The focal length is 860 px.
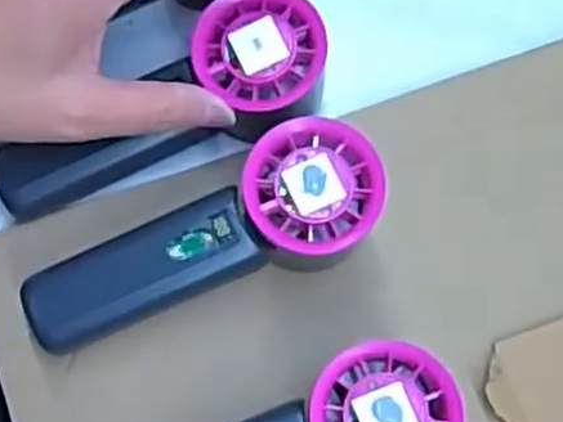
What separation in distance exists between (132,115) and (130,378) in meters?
0.119

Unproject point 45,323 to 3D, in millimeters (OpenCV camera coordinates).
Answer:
(-99, 47, 352)

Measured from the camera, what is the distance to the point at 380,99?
1.373ft

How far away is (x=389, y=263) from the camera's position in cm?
41.8

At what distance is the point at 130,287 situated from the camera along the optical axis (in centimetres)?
35.6

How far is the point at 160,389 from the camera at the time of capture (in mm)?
378

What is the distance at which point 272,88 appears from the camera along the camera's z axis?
36.7 cm

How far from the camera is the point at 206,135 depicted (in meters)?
0.384

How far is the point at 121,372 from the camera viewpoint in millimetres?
379

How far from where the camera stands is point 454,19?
1.425 feet

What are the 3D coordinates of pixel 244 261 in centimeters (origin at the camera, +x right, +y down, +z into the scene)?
(-1.6, 2.2, 36.1)

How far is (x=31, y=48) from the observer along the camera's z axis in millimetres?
309

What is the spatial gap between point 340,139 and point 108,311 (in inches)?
4.73

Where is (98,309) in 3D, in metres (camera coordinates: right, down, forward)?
(-0.077, 0.041, 0.354)

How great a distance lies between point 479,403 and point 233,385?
0.355 ft

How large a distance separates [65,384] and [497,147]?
22.9cm

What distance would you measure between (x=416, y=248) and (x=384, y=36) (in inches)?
4.10
